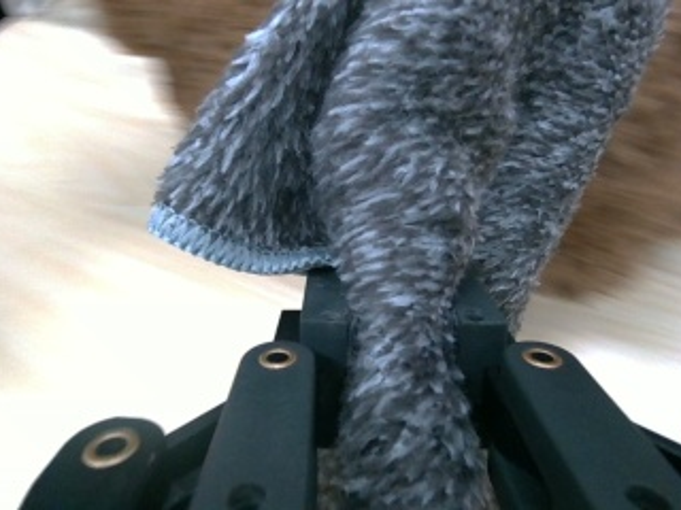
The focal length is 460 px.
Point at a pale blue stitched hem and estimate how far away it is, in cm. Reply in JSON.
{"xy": [194, 239], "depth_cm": 9.2}
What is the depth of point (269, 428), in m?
0.058
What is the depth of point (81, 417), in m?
0.195
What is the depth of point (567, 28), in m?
0.085
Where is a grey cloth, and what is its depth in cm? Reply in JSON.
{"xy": [390, 147], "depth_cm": 8.1}
